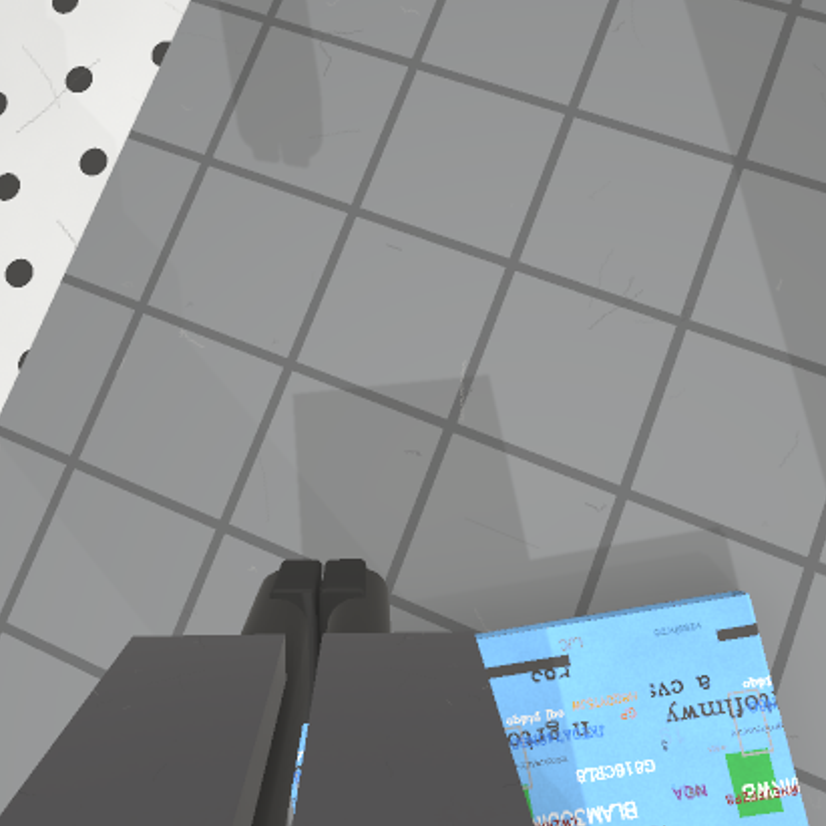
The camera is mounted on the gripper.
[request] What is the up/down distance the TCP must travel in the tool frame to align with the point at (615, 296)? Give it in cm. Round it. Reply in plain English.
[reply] Jog 6 centimeters up.
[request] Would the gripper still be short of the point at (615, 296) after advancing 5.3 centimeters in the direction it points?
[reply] yes
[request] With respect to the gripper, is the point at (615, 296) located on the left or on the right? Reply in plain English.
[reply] Going by the photo, right.
